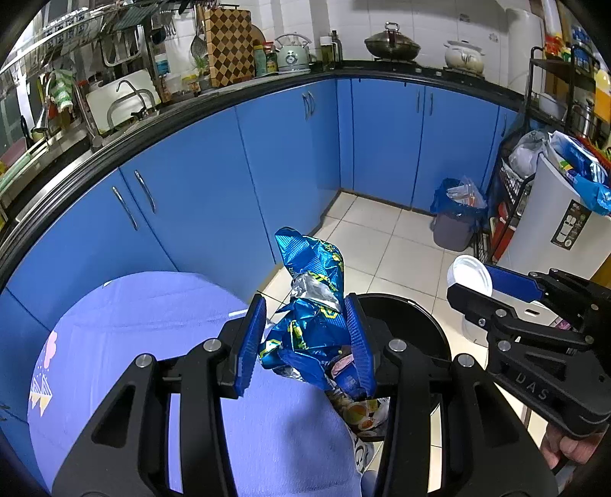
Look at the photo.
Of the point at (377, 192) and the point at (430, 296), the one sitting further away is the point at (377, 192).
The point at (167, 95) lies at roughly 71.8 cm from the camera.
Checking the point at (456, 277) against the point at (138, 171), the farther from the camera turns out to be the point at (138, 171).
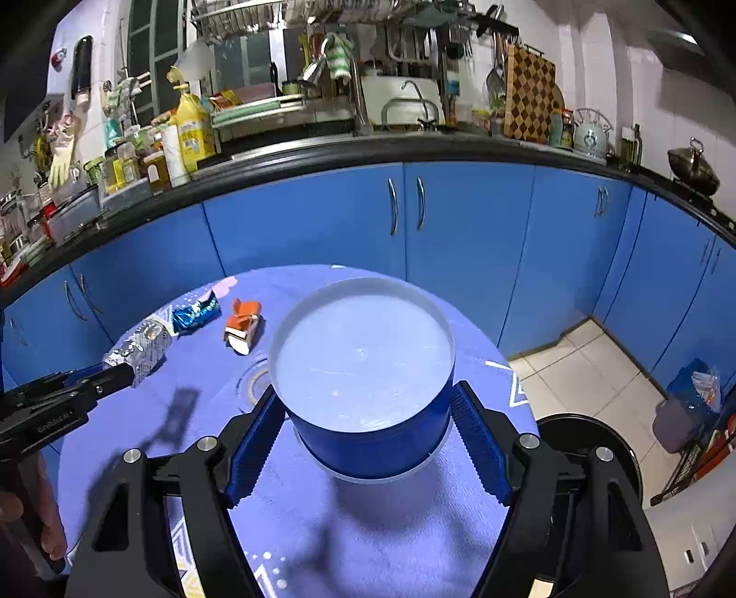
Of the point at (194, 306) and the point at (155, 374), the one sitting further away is the point at (194, 306).
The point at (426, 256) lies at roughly 60.9 cm from the camera.
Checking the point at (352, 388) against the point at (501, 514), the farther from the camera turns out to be the point at (501, 514).
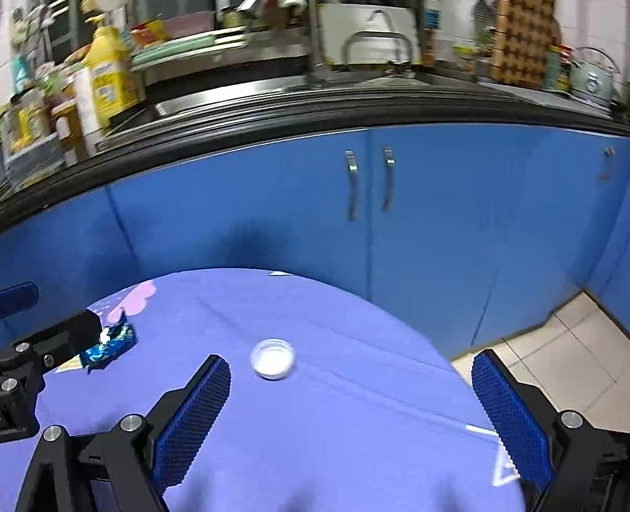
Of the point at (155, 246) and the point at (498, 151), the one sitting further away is the point at (498, 151).
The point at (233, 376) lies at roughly 28.6 cm from the camera.
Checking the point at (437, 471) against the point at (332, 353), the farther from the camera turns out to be the point at (332, 353).
